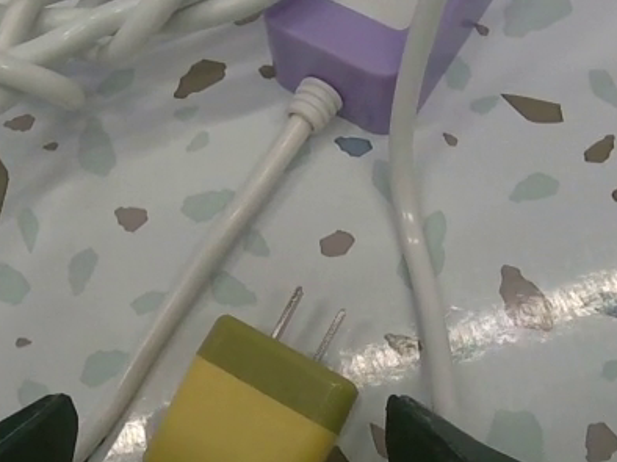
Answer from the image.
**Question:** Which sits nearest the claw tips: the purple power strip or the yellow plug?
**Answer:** yellow plug

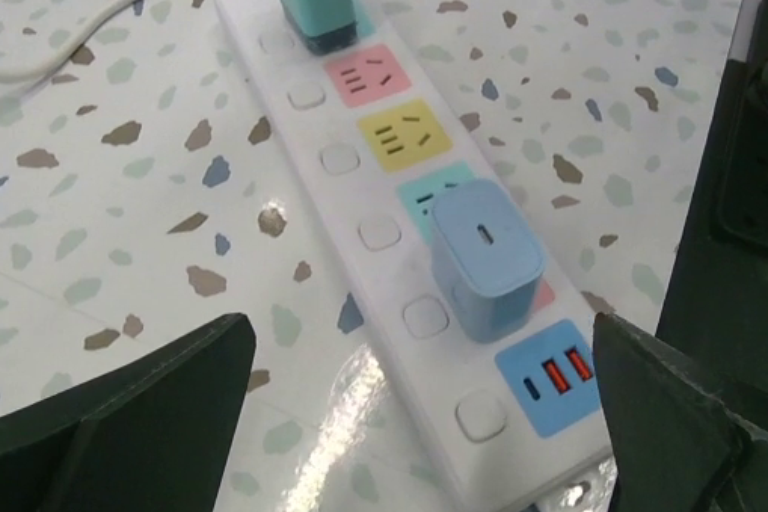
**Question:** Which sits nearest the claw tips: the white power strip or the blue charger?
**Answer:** blue charger

